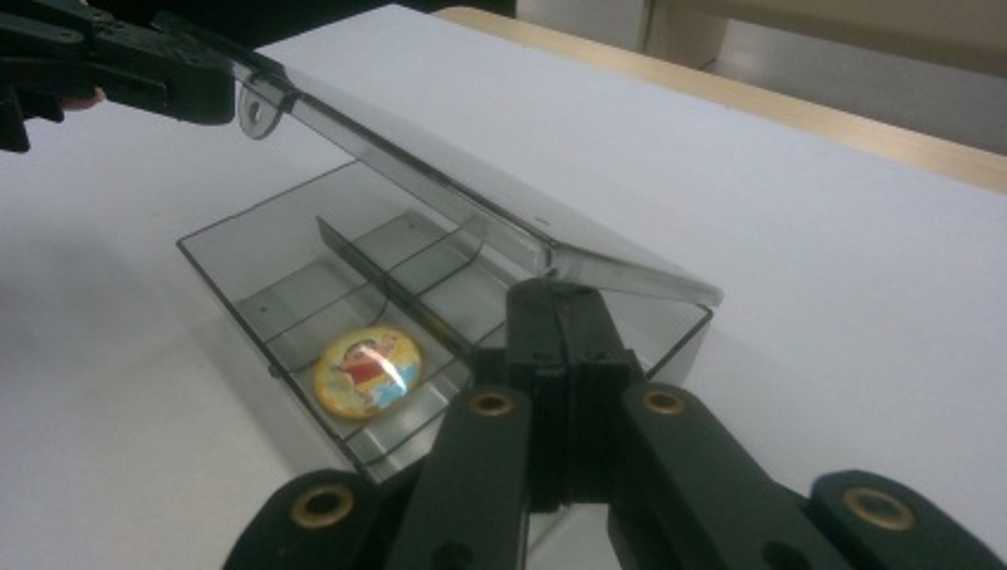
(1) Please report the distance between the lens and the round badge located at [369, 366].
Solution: Maybe 21.4 cm.
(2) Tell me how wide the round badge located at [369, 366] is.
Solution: 4.4 cm, roughly.
